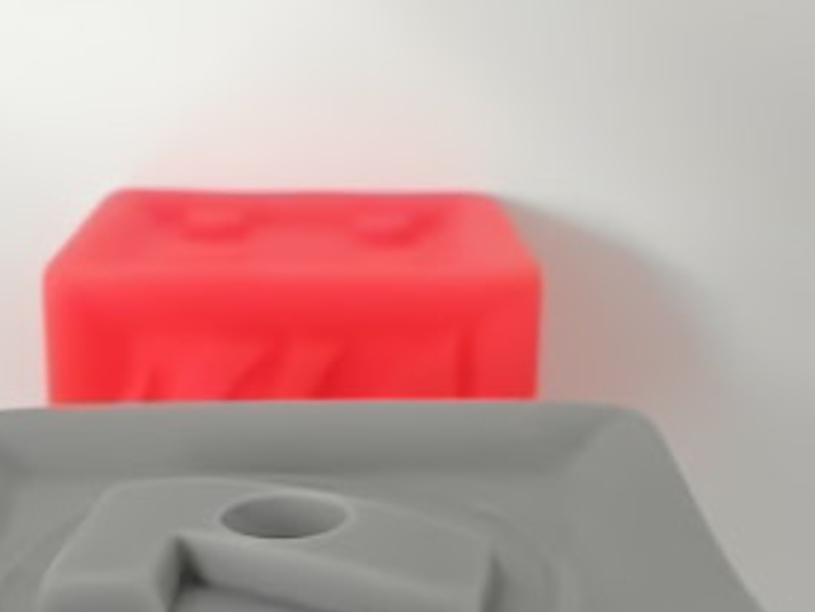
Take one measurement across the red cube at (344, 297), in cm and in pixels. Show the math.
Real size ≈ 5.4 cm
Endpoints: (45, 297), (539, 297)
Size in pixels = 539 − 45 = 494 px
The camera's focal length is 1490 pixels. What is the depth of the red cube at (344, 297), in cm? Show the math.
Depth = focal length × real size / size in pixels = 1490 × 5.4 / 494 = 16.3 cm
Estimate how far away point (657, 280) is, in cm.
21.4
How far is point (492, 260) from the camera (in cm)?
17.2
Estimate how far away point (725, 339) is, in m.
0.216
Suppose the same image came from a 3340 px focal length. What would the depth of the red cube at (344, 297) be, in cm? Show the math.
Depth = focal length × real size / size in pixels = 3340 × 5.4 / 494 = 36.5 cm
